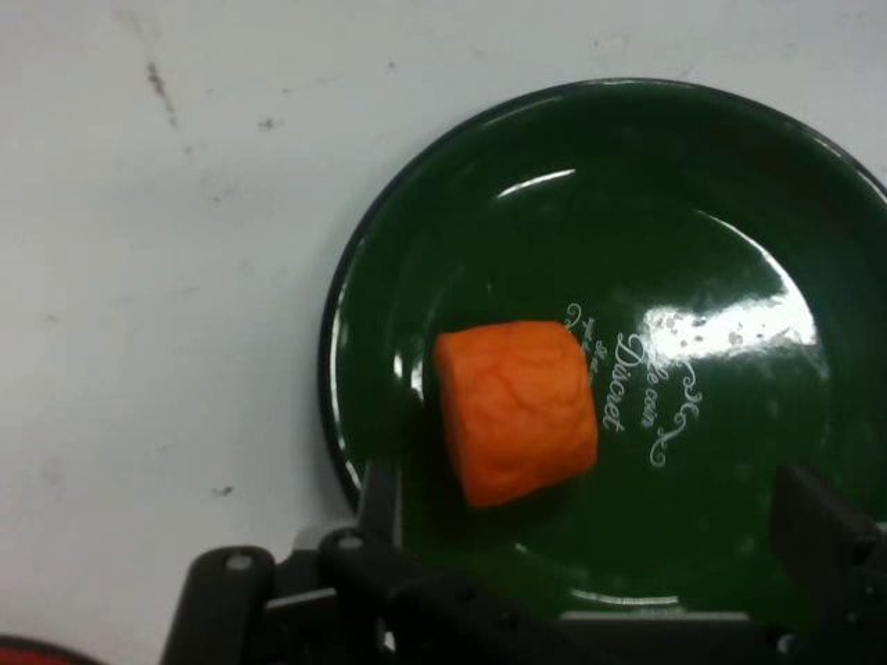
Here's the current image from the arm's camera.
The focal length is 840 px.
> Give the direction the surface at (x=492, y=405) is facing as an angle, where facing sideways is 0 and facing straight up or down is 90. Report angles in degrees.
76
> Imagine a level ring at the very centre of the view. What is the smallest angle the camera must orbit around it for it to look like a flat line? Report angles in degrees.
69
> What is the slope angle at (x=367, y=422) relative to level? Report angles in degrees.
46
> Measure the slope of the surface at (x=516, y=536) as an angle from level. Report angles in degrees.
6
